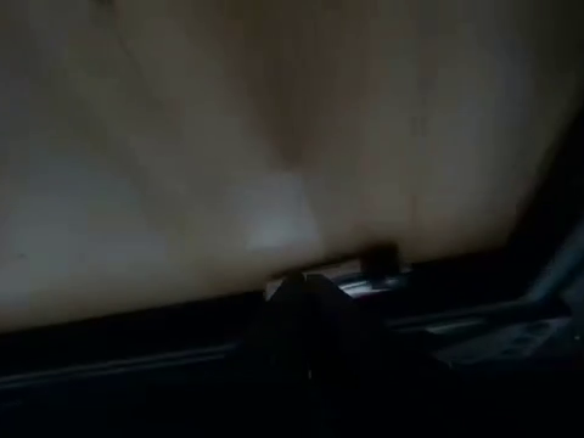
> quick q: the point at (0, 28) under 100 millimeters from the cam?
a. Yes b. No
a
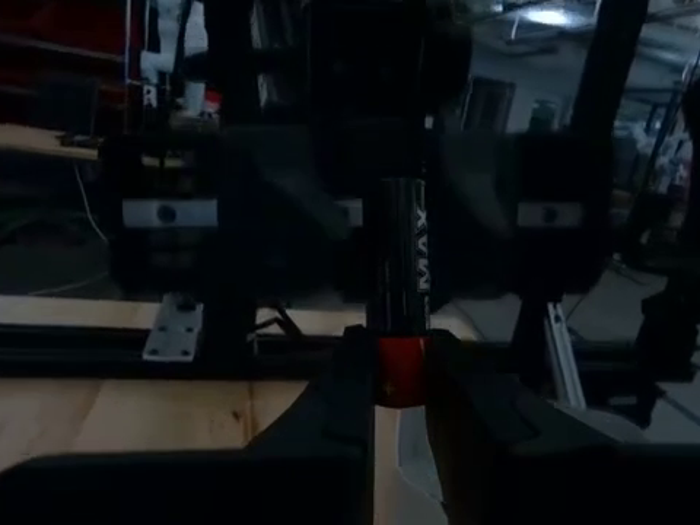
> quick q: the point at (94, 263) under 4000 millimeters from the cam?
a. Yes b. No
a
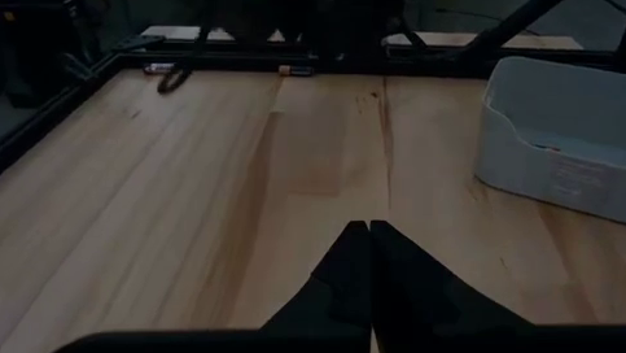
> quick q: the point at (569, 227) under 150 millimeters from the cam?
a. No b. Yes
a
